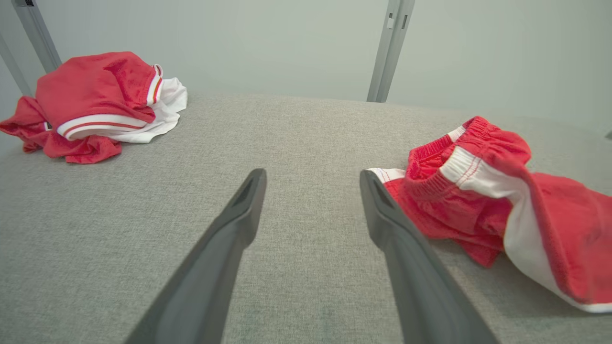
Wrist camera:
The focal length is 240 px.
<question>How far from the camera would you say point (474, 231) is in meters? Just the number.</question>
<answer>0.176</answer>
<question>Tell me how far it is between point (468, 48) and point (503, 98). Answer in meters. Just the number.</question>
<answer>0.245</answer>
<question>Which one's further back, point (398, 125) or point (214, 170)?</question>
<answer>point (398, 125)</answer>
<question>From where this photo was taken, how far away is point (199, 227) in meters? Just the number.</question>
<answer>0.197</answer>
<question>What's the camera depth reading for point (468, 48) in meters? Just the number.</question>
<answer>0.690</answer>
<question>Distance, point (214, 170) to point (474, 231) in meters? Just the number.</question>
<answer>0.243</answer>
<question>Let me know whether point (503, 98) is farther from the camera than 2 m. Reply YES or NO.</question>
<answer>NO</answer>
